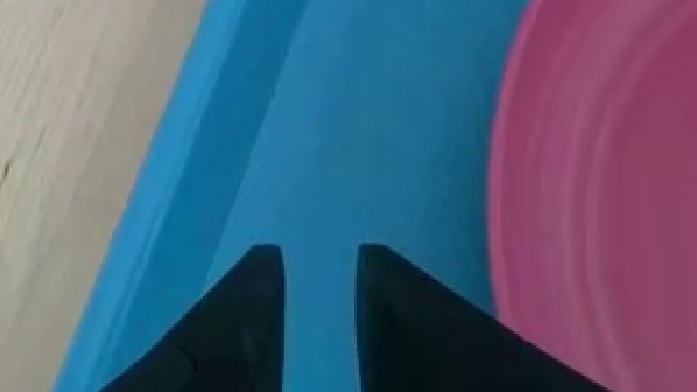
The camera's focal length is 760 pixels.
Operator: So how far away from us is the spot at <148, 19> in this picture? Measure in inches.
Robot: 8.2
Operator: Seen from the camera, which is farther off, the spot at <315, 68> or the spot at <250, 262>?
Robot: spot at <315, 68>
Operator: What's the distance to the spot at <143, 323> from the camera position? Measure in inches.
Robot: 7.0
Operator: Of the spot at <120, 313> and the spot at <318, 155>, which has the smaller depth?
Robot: spot at <120, 313>
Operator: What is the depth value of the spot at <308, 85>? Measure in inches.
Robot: 8.2
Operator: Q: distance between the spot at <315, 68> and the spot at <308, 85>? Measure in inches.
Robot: 0.2
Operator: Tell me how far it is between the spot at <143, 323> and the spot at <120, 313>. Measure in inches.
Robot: 0.3
